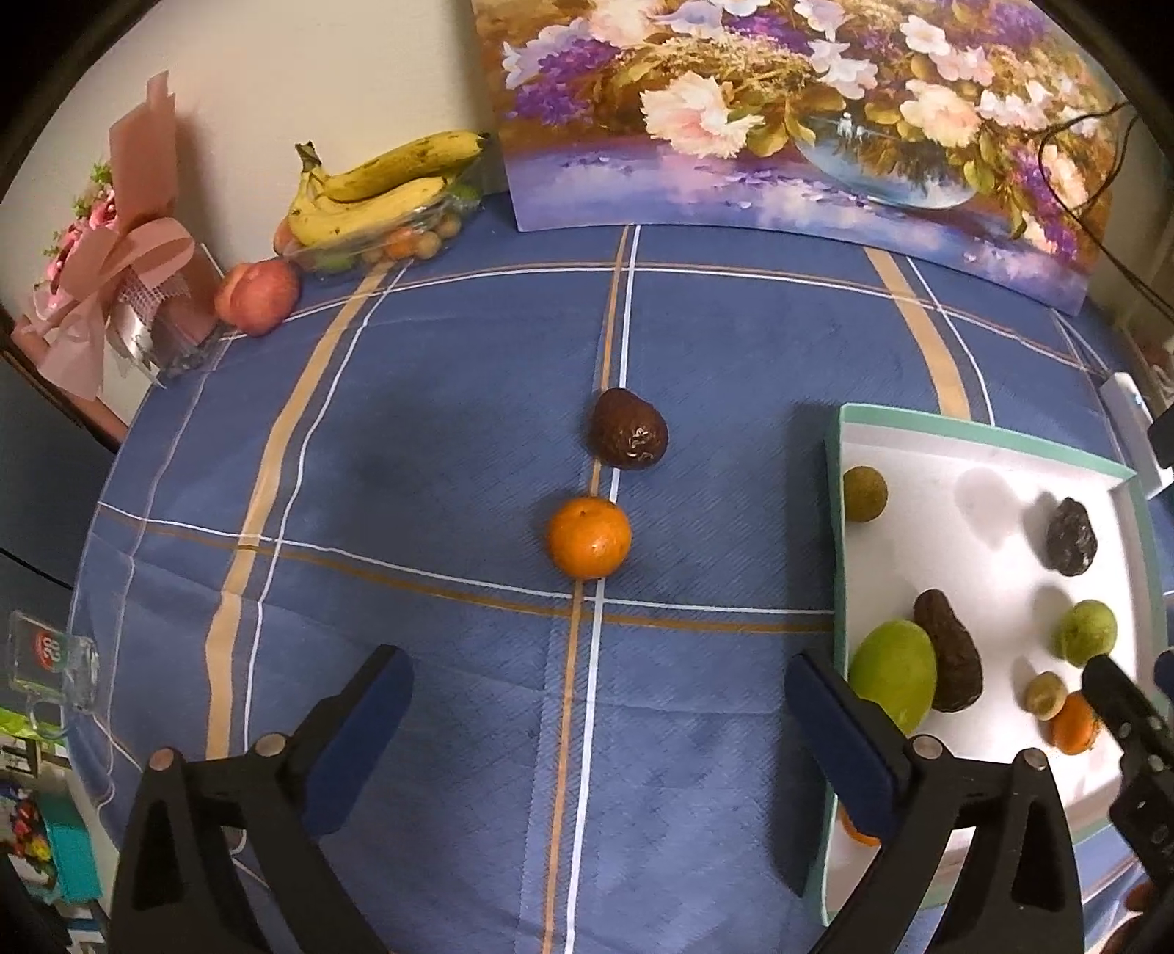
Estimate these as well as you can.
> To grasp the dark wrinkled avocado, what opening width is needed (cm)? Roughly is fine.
About 4 cm.
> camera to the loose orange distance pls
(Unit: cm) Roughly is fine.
About 18 cm.
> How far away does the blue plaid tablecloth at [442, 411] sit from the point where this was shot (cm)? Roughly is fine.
About 25 cm.
